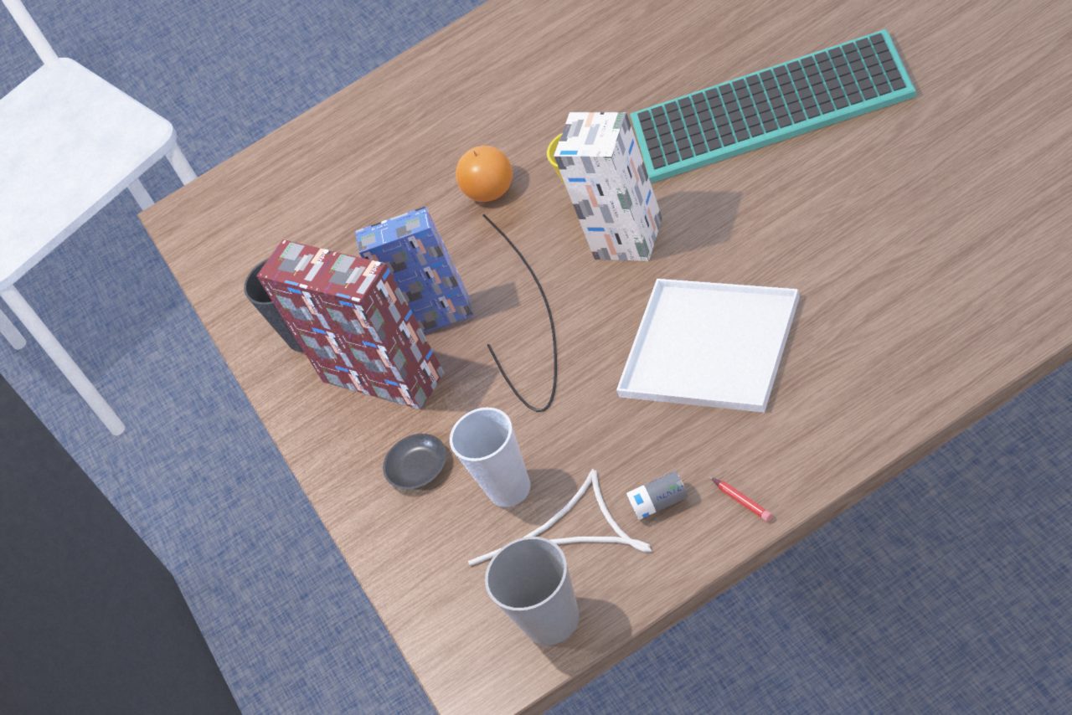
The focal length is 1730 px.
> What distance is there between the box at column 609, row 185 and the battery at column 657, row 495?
Roughly 1.3 feet.
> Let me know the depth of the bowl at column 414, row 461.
Roughly 6.9 feet.
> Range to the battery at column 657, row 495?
Roughly 6.3 feet.
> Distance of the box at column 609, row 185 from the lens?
Roughly 6.8 feet.
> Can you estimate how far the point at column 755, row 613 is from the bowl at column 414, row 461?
Roughly 2.6 feet.
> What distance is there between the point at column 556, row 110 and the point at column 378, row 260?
Roughly 1.4 feet.
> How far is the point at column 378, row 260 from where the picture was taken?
Roughly 6.9 feet.
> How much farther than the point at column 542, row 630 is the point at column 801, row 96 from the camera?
Roughly 1.4 feet.
